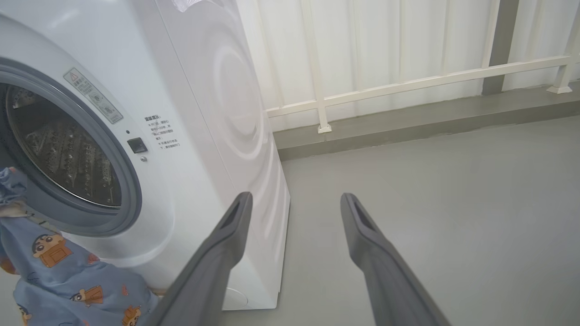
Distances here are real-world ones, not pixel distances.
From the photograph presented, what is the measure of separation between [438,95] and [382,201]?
0.846 meters

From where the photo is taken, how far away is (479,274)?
0.483 metres

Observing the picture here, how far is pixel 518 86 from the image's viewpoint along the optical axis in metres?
1.153

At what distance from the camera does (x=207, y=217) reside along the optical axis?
0.360 metres

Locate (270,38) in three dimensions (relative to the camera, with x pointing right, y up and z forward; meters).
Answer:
(-0.094, 0.586, 1.090)

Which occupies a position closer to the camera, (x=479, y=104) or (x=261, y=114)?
(x=261, y=114)

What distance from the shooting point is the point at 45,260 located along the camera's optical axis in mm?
307

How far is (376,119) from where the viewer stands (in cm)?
122.2

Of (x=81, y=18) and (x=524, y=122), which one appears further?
(x=524, y=122)

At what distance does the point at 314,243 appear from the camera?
0.673 meters

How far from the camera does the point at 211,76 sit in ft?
1.229

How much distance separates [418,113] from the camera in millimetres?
1169

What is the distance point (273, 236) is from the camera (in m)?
0.566

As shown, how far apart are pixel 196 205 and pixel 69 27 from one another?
258 millimetres

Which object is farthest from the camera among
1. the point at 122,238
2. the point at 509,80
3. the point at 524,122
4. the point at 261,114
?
the point at 509,80

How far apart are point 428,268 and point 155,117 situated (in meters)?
0.648

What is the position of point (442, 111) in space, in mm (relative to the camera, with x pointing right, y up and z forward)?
(756, 256, 1119)

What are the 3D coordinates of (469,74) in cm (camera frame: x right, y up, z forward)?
(83.9, 41.5, 105.4)

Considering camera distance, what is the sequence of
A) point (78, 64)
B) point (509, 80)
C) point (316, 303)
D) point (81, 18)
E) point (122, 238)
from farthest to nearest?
point (509, 80) > point (316, 303) > point (122, 238) > point (78, 64) > point (81, 18)

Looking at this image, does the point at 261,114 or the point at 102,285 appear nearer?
the point at 102,285

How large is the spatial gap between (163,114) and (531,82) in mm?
1682

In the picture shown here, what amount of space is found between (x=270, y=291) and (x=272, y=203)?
8.65 inches

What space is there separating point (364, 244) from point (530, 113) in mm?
1388
